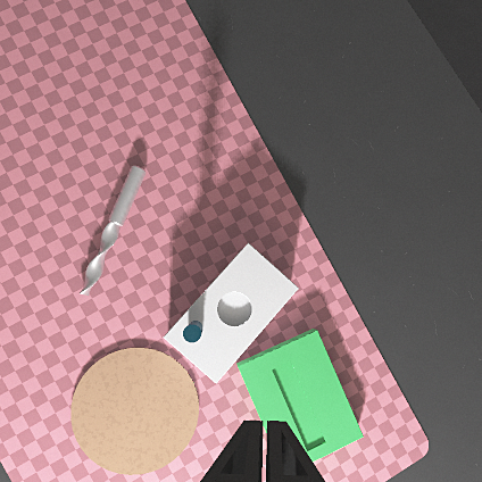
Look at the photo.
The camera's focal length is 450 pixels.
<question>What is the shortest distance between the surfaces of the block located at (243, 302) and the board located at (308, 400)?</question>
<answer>Approximately 0.3 inches.</answer>
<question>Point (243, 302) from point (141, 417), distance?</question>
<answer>Approximately 5.1 inches.</answer>
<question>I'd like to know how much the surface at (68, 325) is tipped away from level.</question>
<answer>Approximately 0°.</answer>
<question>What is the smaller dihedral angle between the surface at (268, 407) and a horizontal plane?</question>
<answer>Approximately 0°.</answer>
